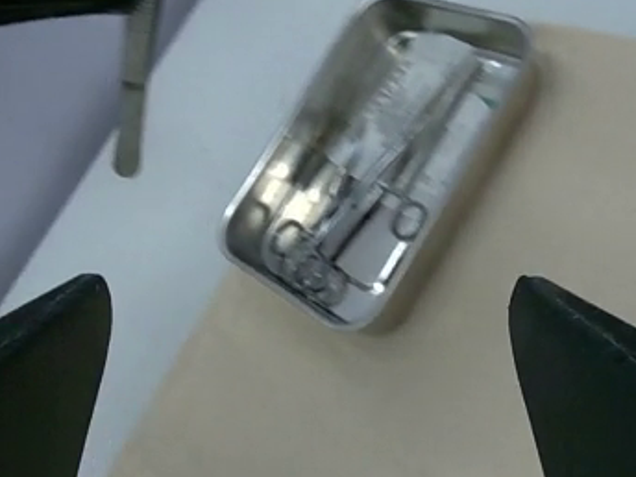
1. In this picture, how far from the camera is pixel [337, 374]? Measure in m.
approx. 0.499 m
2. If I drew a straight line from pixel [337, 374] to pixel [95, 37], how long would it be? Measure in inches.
approx. 17.3 in
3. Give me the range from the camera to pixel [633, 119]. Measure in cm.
approx. 45.2 cm
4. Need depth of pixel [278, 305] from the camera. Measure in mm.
approx. 547 mm
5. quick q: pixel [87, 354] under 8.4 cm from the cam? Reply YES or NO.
NO
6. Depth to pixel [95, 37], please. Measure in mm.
approx. 721 mm
